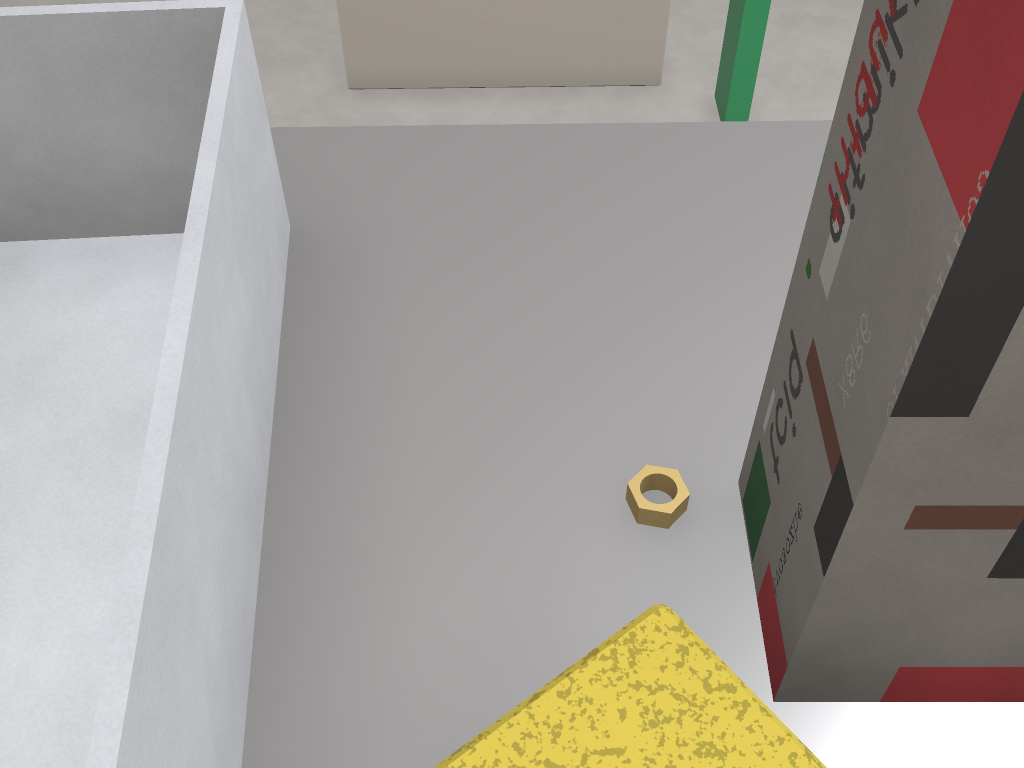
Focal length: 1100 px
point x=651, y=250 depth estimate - 0.324 metres
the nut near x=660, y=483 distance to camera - 0.266 metres
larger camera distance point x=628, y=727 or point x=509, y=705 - point x=509, y=705
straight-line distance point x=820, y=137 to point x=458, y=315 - 0.140 metres
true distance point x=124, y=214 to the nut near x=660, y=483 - 0.173 metres
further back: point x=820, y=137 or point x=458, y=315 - point x=820, y=137
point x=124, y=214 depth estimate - 0.318 metres
